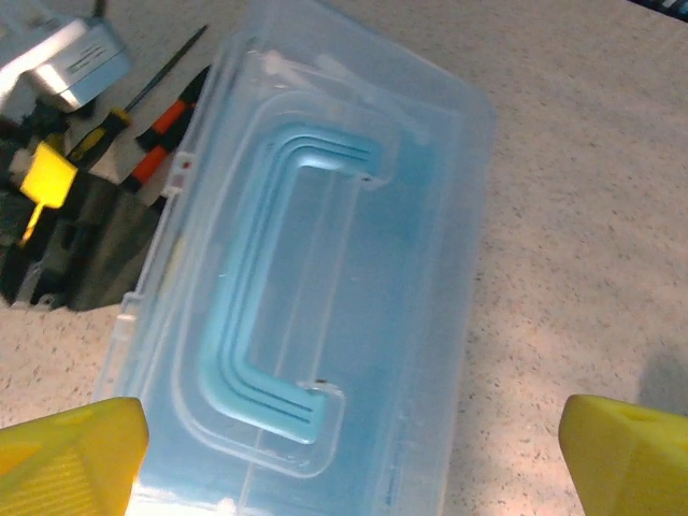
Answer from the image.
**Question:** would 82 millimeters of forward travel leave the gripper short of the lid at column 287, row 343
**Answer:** yes

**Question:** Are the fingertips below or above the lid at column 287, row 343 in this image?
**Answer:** below

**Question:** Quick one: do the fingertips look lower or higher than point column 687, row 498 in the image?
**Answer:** higher

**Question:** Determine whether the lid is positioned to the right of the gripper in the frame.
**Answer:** no

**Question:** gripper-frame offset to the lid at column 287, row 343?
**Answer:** left by 45 millimeters, then down by 117 millimeters, then forward by 181 millimeters

